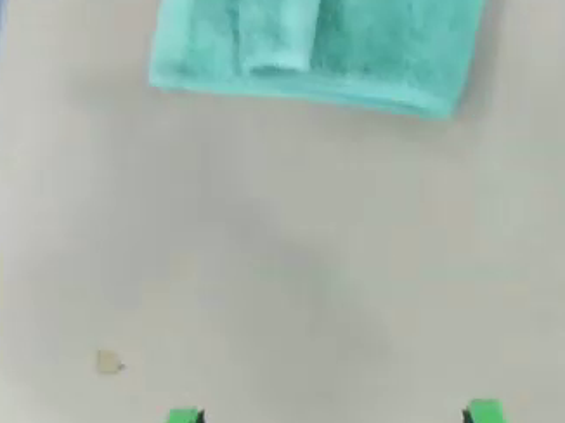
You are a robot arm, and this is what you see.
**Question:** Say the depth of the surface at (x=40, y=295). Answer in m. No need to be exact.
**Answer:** 0.37 metres

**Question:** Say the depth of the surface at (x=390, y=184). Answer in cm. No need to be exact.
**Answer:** 31 centimetres

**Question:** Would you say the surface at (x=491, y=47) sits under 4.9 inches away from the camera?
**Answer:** No

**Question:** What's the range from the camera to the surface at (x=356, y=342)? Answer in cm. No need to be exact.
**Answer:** 32 centimetres

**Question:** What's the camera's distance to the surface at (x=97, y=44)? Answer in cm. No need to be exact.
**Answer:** 35 centimetres

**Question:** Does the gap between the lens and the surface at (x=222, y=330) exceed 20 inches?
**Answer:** No

